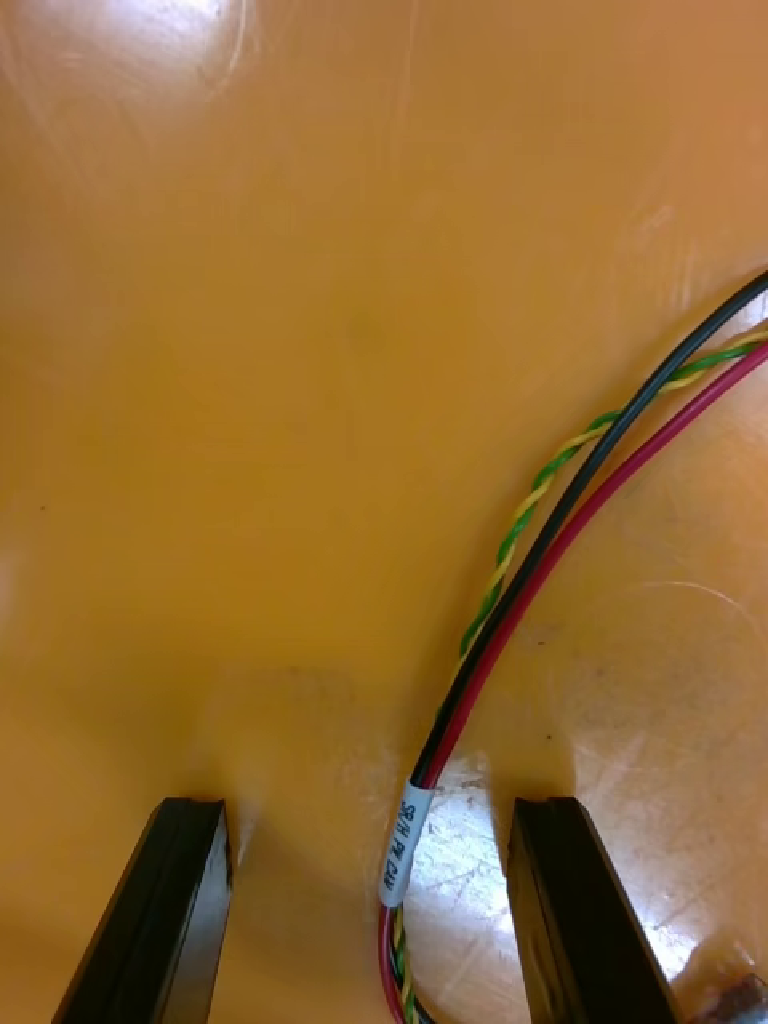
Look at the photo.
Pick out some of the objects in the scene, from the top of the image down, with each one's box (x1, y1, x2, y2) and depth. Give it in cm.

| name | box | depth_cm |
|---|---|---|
| dark metal part | [53, 798, 230, 1024] | 7.4 |
| dark metal part | [507, 798, 680, 1024] | 7.2 |

